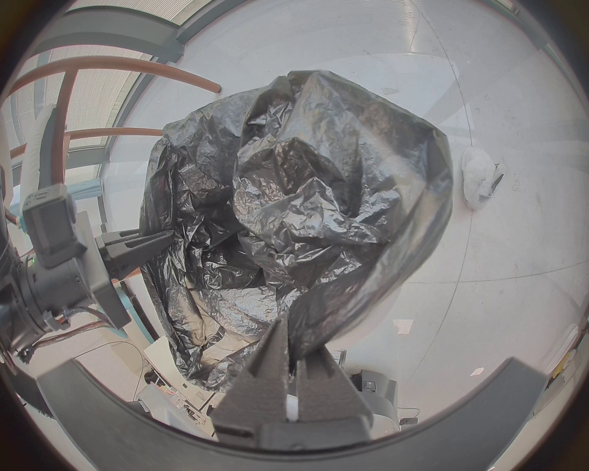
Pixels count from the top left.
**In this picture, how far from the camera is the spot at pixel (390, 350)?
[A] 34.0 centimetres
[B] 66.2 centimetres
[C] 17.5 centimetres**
[A] 34.0 centimetres

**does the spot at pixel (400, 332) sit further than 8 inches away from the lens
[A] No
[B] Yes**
[B] Yes

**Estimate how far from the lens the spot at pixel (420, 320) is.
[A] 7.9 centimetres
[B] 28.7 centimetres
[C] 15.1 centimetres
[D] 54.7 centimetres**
[B] 28.7 centimetres

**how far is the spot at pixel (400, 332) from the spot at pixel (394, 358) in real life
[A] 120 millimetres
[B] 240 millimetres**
[A] 120 millimetres

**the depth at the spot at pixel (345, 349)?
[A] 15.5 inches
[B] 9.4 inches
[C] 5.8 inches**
[A] 15.5 inches

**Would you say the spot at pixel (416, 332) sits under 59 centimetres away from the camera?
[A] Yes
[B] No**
[A] Yes

